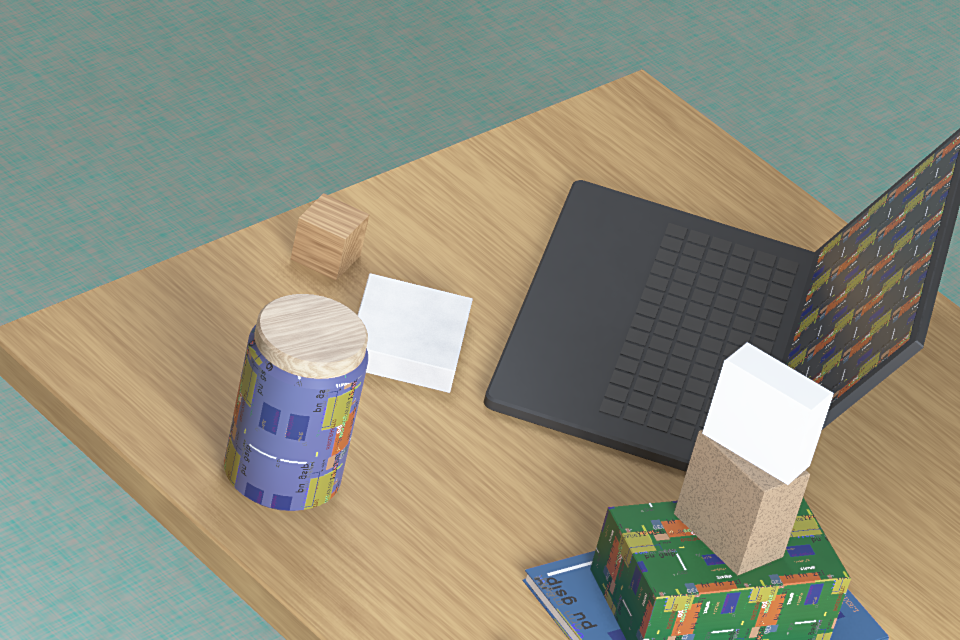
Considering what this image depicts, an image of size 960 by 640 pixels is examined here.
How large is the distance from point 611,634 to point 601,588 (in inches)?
1.74

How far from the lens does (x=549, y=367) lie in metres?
2.823

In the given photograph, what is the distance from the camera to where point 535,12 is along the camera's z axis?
4.355 meters

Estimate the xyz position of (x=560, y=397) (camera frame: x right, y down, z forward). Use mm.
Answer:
(61, 59, 2797)

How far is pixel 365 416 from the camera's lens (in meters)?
2.754

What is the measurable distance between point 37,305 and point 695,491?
1312 mm

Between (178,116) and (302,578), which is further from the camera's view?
(178,116)

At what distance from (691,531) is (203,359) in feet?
1.349

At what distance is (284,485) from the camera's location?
2630 mm

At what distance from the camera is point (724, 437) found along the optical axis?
2558 millimetres

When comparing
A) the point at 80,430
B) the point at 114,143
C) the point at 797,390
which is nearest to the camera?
the point at 797,390

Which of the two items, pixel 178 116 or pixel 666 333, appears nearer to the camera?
pixel 666 333

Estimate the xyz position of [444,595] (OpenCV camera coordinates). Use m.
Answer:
(-0.025, 0.197, 2.616)

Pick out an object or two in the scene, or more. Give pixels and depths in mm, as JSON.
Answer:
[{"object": "box", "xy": [703, 592], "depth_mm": 2562}, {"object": "laptop", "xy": [706, 291], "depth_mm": 2939}]

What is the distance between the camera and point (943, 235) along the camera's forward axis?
2764 mm

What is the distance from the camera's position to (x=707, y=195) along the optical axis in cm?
306.3

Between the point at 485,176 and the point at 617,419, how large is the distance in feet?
1.047

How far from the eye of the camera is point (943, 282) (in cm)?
408.9
